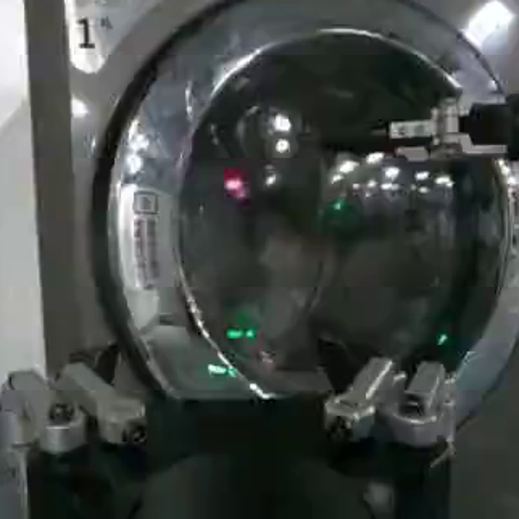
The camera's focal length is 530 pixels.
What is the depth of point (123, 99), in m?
0.581
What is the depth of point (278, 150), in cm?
65.3
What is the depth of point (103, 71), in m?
0.576
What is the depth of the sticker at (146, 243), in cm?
57.8
